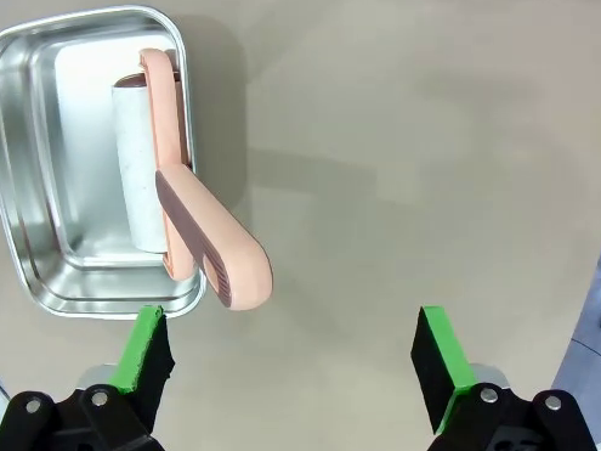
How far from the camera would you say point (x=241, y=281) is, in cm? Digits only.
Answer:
13.8
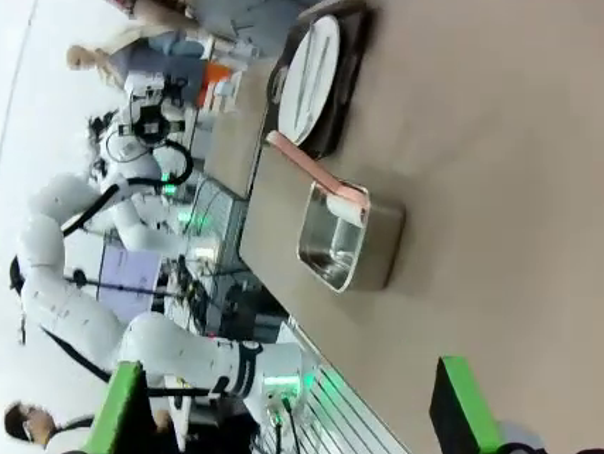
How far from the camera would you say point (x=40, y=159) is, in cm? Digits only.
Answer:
450.6
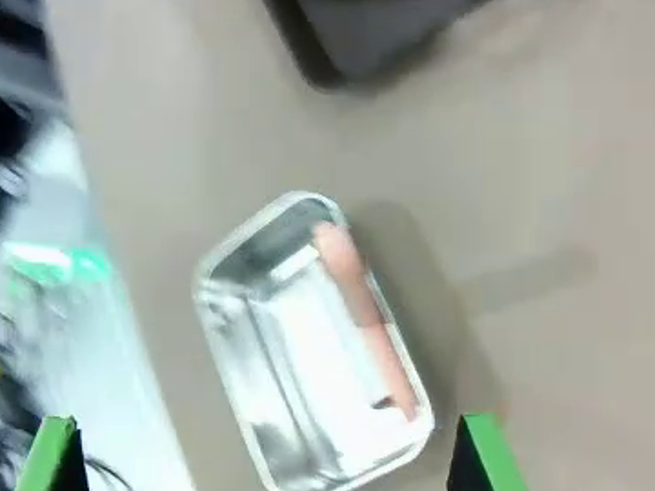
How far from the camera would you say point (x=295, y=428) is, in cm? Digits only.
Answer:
45.6
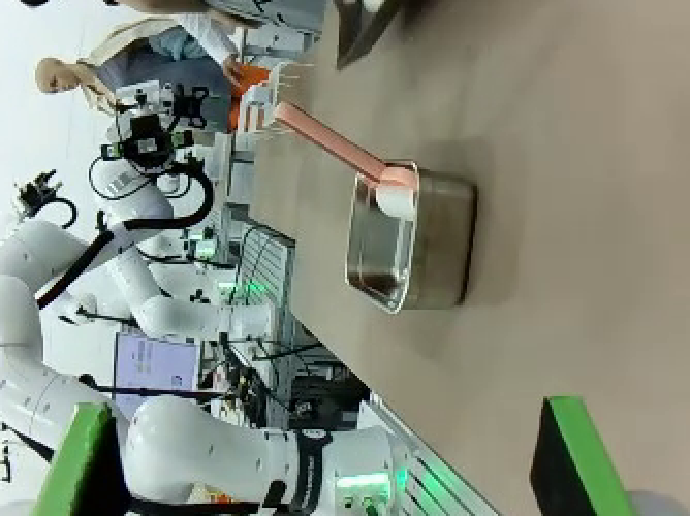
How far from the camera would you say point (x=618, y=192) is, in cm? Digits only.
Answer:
42.5
